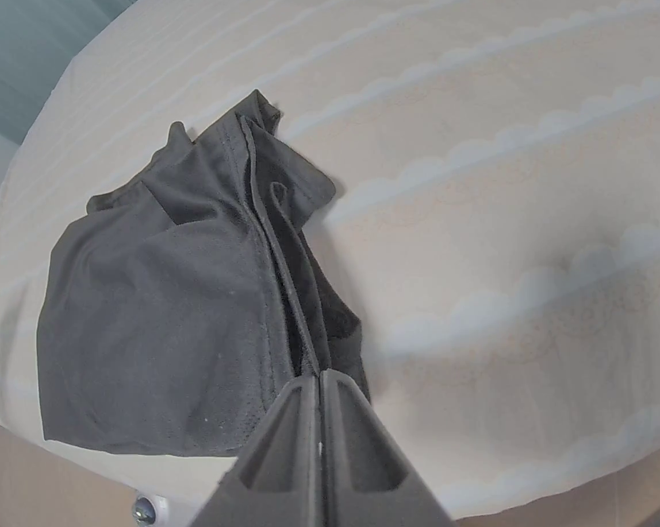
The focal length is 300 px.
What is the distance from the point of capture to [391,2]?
202 mm

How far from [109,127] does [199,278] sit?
14.38 inches

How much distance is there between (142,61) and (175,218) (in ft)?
1.423

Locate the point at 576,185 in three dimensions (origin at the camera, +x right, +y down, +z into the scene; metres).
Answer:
(0.122, -0.034, 0.119)

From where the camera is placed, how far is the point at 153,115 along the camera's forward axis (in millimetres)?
283

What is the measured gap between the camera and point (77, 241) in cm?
20.3

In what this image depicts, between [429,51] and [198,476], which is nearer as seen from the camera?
[198,476]

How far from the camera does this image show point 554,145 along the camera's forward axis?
12.7 cm

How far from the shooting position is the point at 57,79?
118.3 centimetres

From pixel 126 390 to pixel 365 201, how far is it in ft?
0.565

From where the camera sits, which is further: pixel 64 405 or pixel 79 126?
pixel 79 126

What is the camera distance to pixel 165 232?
6.60 inches

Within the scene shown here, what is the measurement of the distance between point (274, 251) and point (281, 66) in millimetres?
187

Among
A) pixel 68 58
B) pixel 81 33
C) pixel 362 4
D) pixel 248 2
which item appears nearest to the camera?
pixel 362 4

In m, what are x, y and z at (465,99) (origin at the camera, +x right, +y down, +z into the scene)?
(0.083, -0.096, 0.153)

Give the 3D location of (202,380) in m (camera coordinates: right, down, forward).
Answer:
(-0.061, 0.058, 0.134)

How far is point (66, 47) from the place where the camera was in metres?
1.020

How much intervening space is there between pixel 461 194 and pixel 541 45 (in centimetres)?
13.2

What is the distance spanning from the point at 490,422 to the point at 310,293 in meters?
0.095

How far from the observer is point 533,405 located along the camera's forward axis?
10.5 cm

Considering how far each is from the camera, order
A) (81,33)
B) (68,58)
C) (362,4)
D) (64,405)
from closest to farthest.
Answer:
(64,405)
(362,4)
(81,33)
(68,58)

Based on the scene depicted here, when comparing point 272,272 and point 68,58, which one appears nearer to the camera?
point 272,272

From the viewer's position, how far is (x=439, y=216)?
0.141 metres
